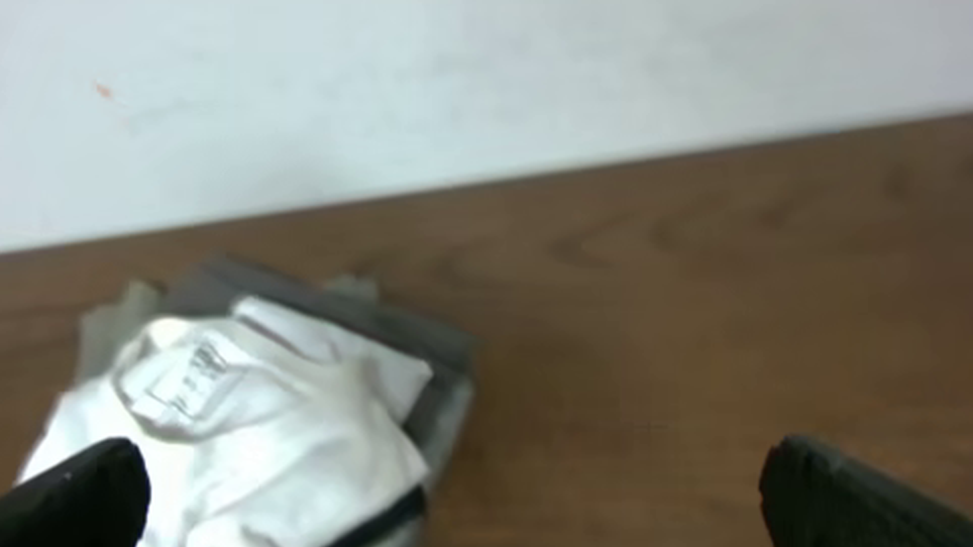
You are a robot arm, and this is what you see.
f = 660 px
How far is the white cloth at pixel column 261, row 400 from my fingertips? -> My estimate: 30.8 centimetres.
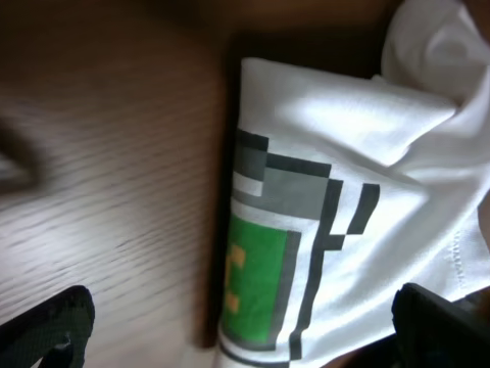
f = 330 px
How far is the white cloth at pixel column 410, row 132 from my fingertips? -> My estimate: 10.2 centimetres.
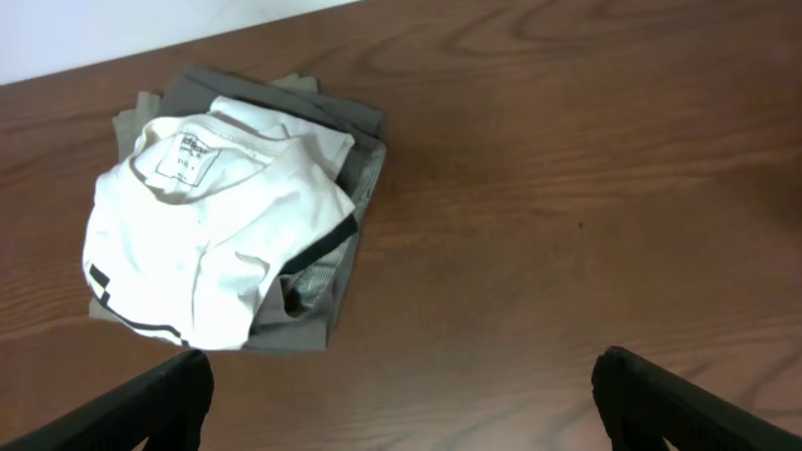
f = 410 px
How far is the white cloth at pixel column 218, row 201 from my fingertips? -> My estimate: 27.4 centimetres.
